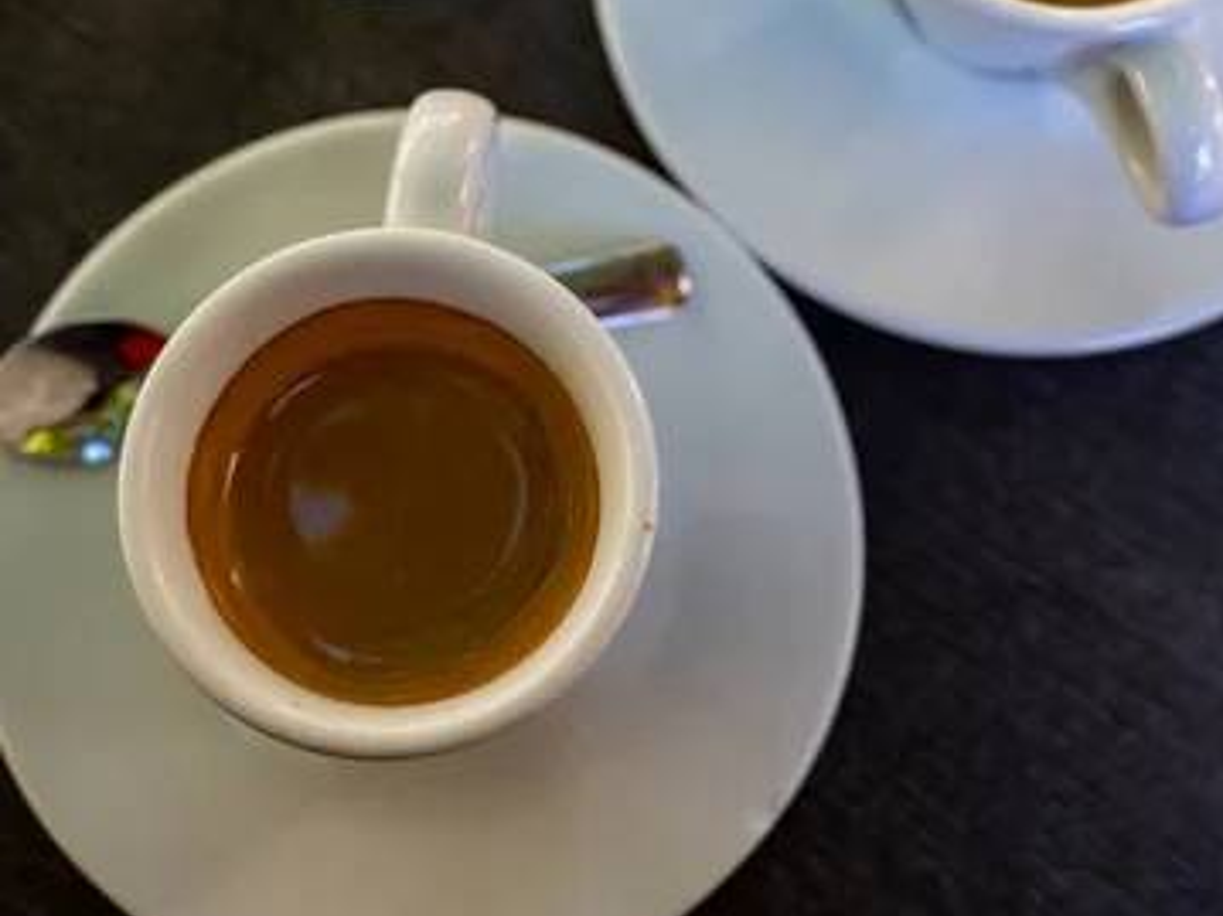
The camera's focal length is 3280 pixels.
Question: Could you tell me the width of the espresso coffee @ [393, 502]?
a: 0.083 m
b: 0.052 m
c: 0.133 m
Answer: b

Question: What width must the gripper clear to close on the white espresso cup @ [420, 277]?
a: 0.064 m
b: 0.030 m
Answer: a

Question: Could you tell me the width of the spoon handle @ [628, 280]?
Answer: 0.010 m

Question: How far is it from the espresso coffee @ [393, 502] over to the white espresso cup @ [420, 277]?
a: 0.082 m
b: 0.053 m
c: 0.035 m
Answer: c

